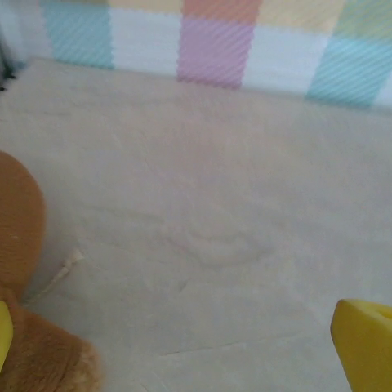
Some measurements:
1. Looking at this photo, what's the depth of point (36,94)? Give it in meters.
0.379 m
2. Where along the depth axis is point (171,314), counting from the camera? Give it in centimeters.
23.3 cm
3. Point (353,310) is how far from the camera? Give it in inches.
3.4 in
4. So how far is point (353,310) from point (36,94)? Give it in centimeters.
40.7 cm
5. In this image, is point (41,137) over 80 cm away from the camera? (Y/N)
N
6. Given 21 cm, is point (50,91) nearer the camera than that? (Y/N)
N
